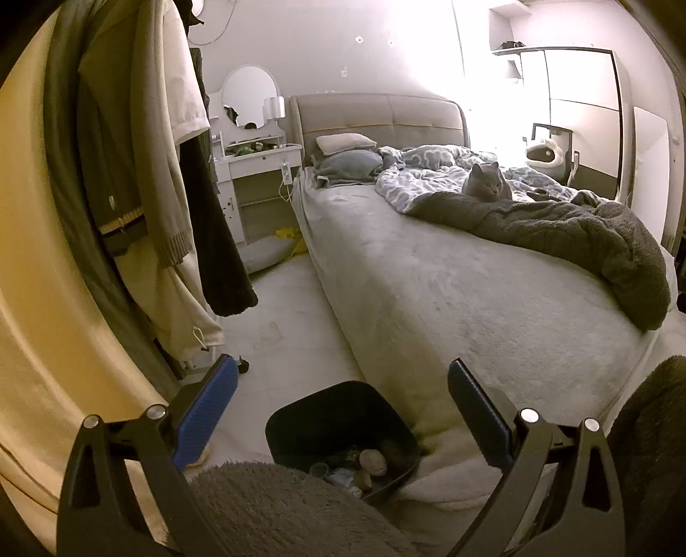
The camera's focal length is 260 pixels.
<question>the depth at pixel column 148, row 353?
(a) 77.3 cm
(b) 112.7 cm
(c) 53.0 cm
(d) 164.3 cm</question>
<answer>c</answer>
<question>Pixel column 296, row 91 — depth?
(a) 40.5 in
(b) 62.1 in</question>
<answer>b</answer>
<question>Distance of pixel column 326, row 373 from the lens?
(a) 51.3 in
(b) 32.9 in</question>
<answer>b</answer>
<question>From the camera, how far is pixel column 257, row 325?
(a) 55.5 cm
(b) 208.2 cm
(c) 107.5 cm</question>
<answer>c</answer>
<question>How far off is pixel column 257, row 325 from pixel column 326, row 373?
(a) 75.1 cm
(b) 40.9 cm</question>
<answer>b</answer>
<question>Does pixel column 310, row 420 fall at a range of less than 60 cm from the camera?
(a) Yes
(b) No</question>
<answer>a</answer>
